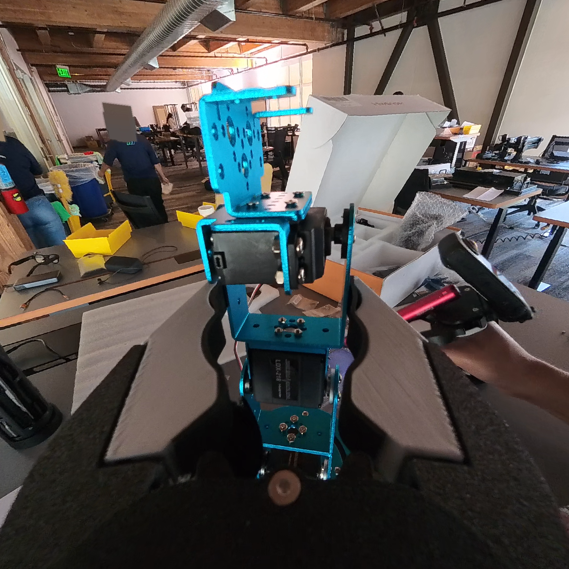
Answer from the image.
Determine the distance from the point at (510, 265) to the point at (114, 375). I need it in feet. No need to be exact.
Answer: 12
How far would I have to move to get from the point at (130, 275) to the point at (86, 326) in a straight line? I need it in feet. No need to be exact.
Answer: 3
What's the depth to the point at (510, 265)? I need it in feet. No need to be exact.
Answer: 9
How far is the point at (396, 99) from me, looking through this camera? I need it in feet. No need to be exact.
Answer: 2
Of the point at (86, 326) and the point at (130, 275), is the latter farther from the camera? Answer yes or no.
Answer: yes
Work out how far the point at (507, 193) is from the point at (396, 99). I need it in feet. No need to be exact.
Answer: 8
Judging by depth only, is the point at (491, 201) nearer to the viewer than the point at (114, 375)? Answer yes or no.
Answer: no
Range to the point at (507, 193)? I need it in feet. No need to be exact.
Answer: 8
